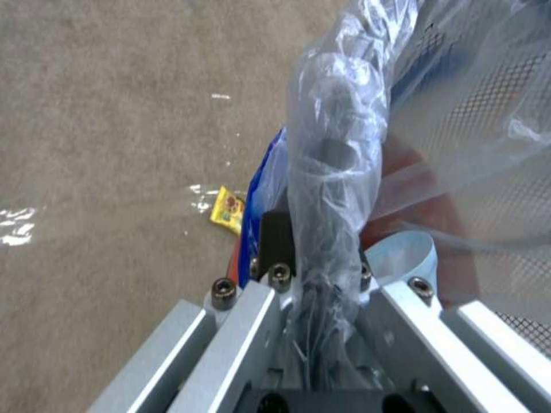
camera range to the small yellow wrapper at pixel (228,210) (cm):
51.8
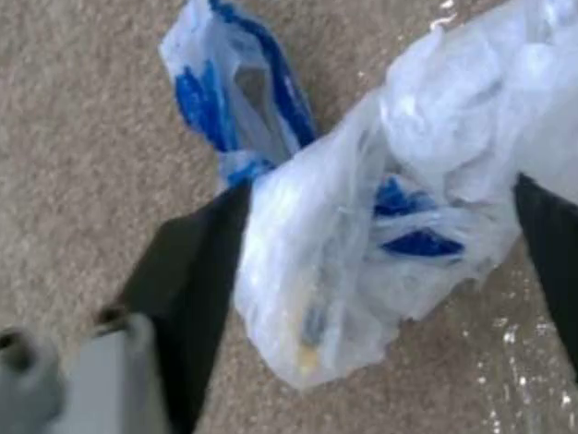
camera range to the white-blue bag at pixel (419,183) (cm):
13.6
